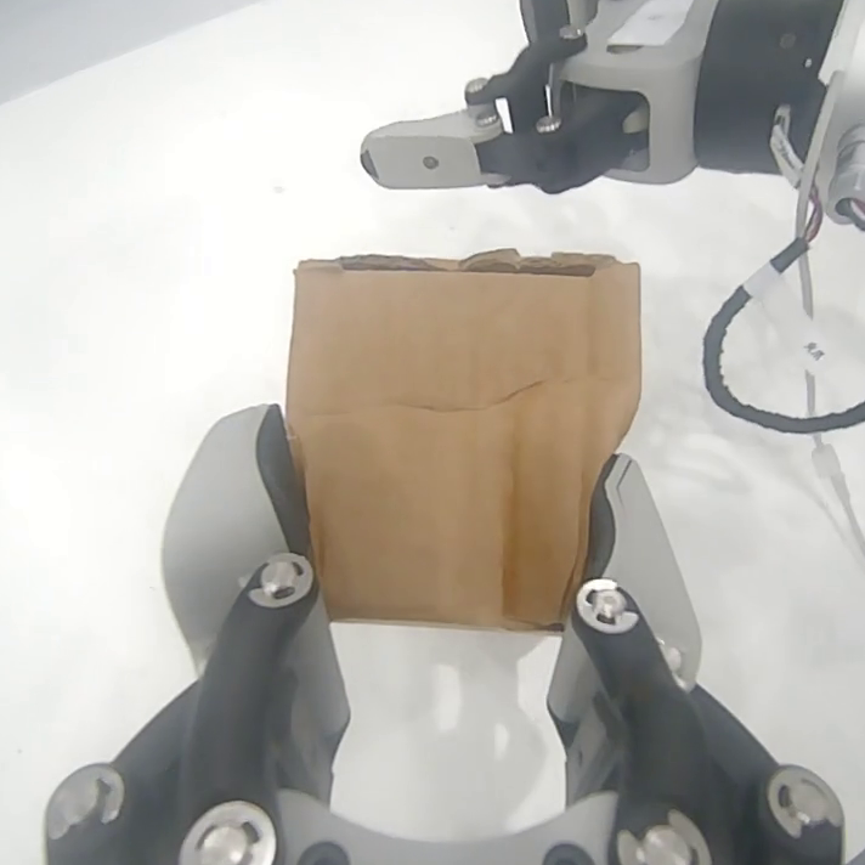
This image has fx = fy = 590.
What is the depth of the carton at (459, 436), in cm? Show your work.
Actual size ≈ 7.0 cm
Opposite edges: (288, 428), (618, 445)
Size in pixels = √((618 - 288)² + (445 - 428)²) = 330 px
Distance from the camera = focal length × actual size / size in pixels = 590 × 7.0 / 330 = 12.5 cm
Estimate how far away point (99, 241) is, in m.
0.327
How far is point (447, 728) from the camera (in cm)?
22.7
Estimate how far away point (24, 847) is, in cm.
21.2
